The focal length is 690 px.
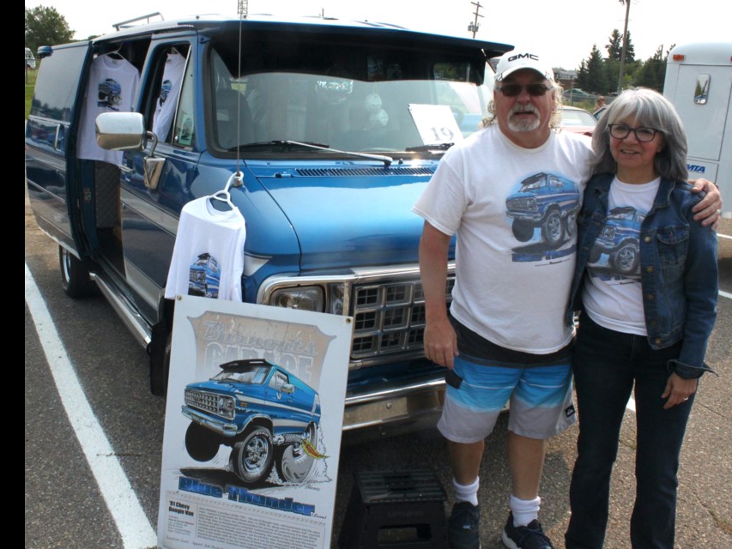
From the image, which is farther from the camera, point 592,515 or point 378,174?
point 378,174

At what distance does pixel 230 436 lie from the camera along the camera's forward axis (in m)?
2.64

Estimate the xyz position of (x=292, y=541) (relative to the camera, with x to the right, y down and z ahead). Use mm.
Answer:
(-279, 1010, 2630)

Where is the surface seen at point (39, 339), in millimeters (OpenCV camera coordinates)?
(-2476, 492, 5332)

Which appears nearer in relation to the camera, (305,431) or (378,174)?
(305,431)

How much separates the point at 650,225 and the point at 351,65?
6.30 feet

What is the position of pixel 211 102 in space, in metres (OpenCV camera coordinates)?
(-0.76, -0.84, 3.42)

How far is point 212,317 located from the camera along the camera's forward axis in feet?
8.55

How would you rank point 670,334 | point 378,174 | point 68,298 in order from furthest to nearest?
point 68,298, point 378,174, point 670,334

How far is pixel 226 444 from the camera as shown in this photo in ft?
8.70

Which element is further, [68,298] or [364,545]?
[68,298]

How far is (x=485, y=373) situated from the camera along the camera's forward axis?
2761 millimetres

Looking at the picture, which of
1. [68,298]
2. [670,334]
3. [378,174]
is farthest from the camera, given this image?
[68,298]

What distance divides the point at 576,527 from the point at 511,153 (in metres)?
1.52

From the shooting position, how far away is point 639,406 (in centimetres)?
257

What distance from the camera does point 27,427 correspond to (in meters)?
4.00

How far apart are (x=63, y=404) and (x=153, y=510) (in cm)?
139

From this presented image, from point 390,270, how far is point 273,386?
0.66 meters

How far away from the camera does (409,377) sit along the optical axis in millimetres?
3098

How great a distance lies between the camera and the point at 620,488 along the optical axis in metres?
3.50

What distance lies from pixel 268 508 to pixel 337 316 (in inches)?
31.0

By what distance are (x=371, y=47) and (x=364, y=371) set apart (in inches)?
71.0

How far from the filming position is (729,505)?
3.36 m
